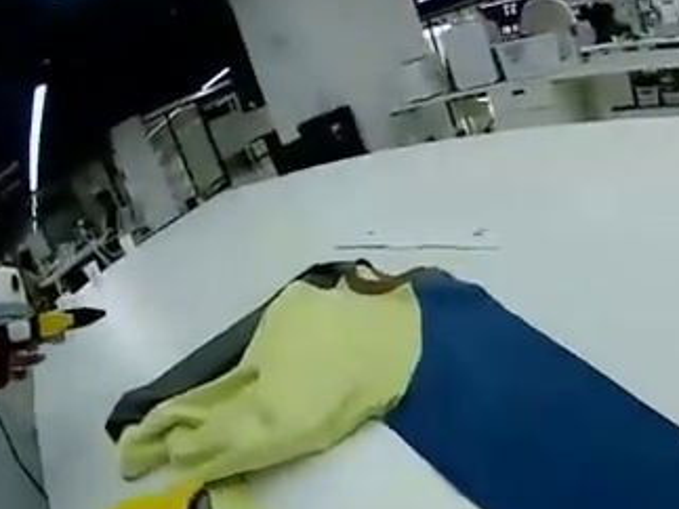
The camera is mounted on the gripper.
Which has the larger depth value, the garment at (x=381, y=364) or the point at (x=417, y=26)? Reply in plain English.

It's the point at (x=417, y=26).

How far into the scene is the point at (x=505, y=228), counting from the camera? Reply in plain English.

Approximately 52.2 centimetres.

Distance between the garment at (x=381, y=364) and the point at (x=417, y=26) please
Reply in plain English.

I get 354.3 centimetres.

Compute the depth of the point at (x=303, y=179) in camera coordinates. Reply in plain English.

Its depth is about 145.5 centimetres.

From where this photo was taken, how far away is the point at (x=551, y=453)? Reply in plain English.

21.5 centimetres.

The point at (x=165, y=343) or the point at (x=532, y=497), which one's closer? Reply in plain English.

It looks like the point at (x=532, y=497) is nearer.

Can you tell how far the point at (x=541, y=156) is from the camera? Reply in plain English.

Close to 74.5 centimetres.

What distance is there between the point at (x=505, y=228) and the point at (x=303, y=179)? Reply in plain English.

Just about 101.1 centimetres.

